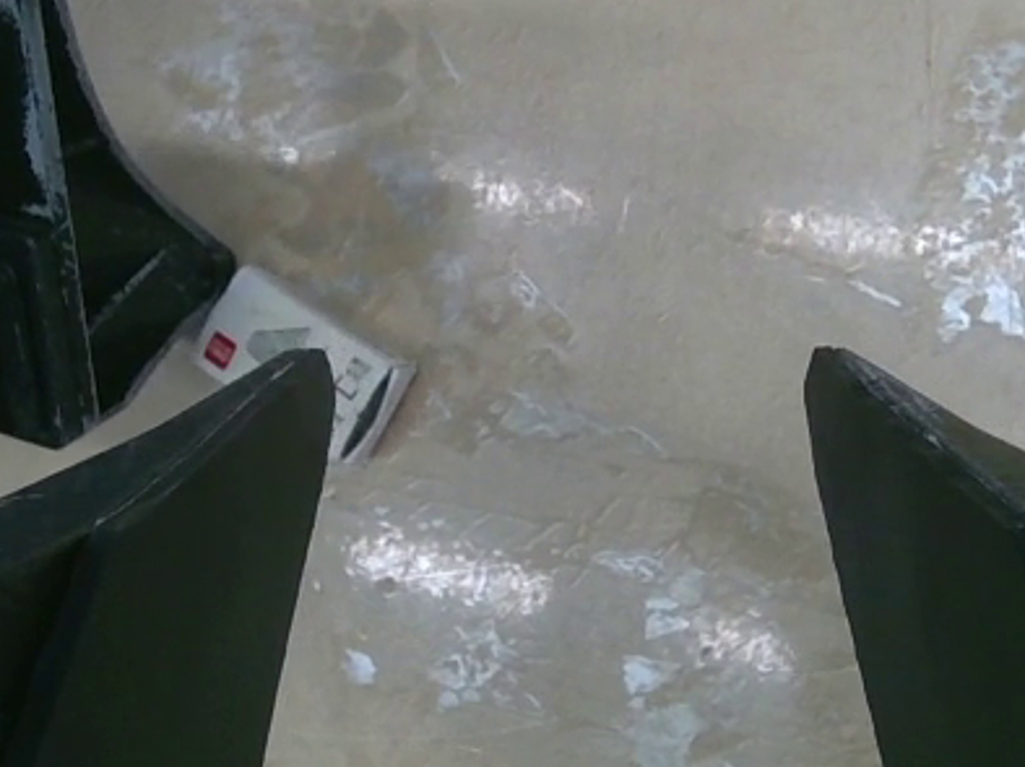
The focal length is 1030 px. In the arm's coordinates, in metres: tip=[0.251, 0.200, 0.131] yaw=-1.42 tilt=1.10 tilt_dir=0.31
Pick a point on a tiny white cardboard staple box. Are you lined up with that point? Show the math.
Tiny white cardboard staple box: pixel (256, 323)
Where the gripper would land, going straight down: (704, 407)
Gap right in the picture ≈ -0.118 m
Gap up in the picture ≈ 0.023 m
Picture right, in the arm's axes = (cos(yaw), sin(yaw)) = (cos(-1.42), sin(-1.42)) = (0.150, -0.989)
Picture up, in the arm's axes = (-sin(yaw), cos(yaw)) = (0.989, 0.150)
Move = gap right × picture right + gap up × picture up = -0.118 × (0.150, -0.989) + 0.023 × (0.989, 0.150) = (0.005, 0.120) m
Target = tip + move = (0.251, 0.200) + (0.005, 0.120) = (0.256, 0.320) m
Length of the move = √(0.005² + 0.120²) = 0.120 m
Lined up (within 0.02 m)? 0.120 ≥ 0.02, so no
